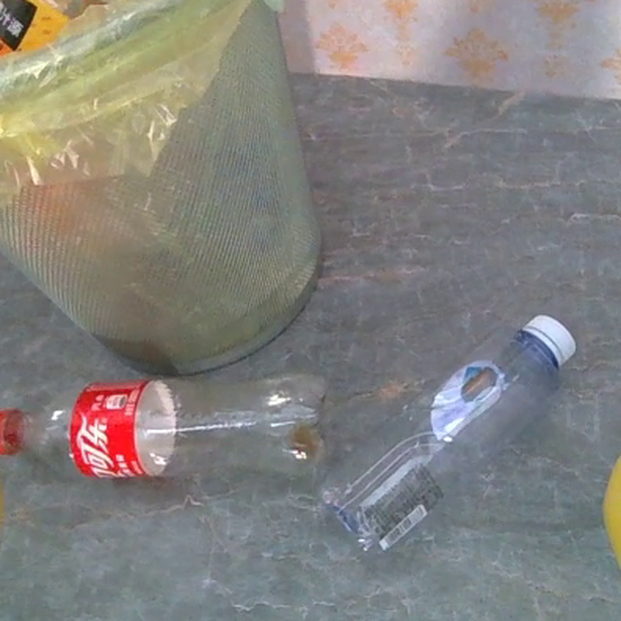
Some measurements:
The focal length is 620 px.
Checking alignment with the pale cap at pixel (x=551, y=337): does the arm go left or right? Answer in a sentence. Answer: In this image, the pale cap at pixel (x=551, y=337) sits on the gripper's right.
you're the gripper. is the red-label bottle at pixel (x=171, y=427) less than 70 cm from your fingertips? Write 1 for yes and 0 for no. Answer: 1
gripper pushed 34 cm where it points... still short of the pale cap at pixel (x=551, y=337)? Write 1 for yes and 0 for no. Answer: 0
